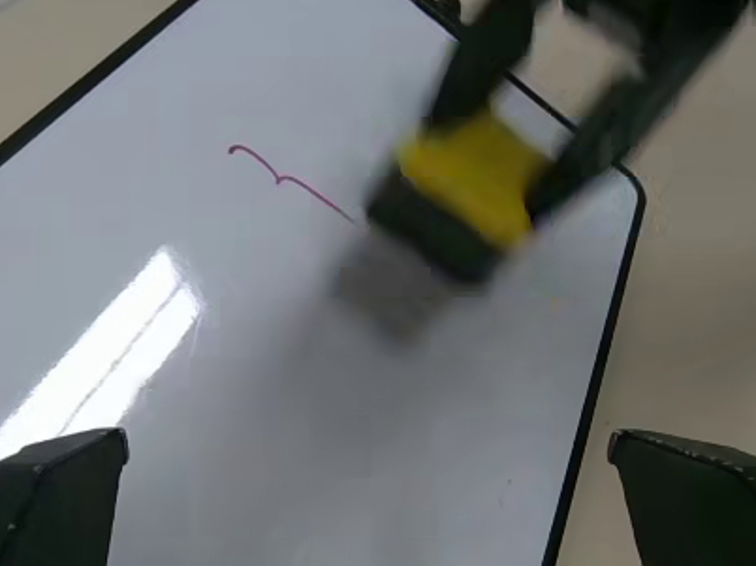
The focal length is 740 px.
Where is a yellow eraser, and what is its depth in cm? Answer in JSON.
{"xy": [474, 170], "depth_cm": 17.9}
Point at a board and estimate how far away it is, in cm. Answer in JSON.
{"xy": [162, 266], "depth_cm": 21.1}
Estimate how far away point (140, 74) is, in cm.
23.7
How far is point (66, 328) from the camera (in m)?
0.191
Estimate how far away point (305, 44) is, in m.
0.280
